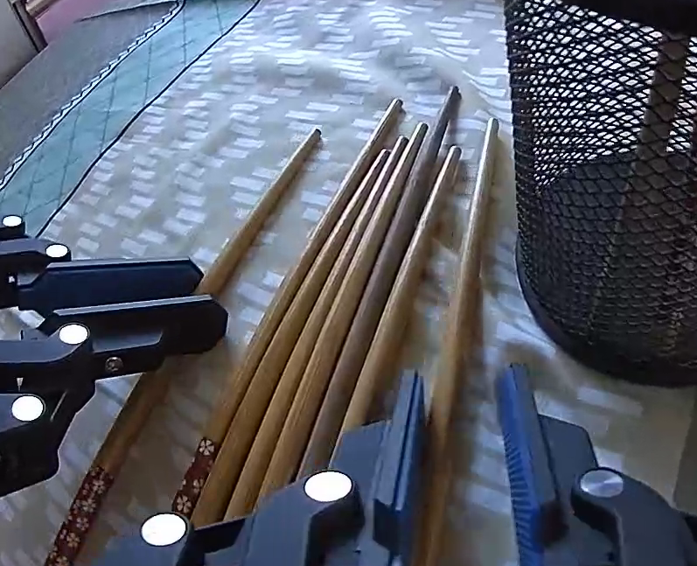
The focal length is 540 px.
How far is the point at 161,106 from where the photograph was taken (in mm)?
266

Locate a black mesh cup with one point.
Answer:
[674, 218]

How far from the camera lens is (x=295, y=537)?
2.78 inches

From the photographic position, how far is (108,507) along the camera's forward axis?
13.8 cm

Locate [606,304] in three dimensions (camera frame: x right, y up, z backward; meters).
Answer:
(0.055, -0.005, -0.106)

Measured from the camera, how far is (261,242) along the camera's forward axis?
0.182 meters

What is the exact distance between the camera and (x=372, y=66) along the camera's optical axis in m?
0.231

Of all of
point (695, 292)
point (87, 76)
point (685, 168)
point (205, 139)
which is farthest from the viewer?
point (87, 76)

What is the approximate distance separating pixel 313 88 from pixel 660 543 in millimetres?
220

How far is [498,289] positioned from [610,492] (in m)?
0.078

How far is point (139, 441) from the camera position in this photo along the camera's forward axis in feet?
0.489

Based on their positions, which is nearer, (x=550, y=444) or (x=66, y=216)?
(x=550, y=444)

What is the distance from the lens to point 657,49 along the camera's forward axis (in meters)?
0.055

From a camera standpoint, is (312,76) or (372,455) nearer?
(372,455)

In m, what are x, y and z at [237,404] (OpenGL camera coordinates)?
(-0.031, -0.033, -0.143)

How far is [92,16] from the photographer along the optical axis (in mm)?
437

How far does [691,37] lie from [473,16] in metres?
0.216

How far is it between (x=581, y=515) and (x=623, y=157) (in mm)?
57
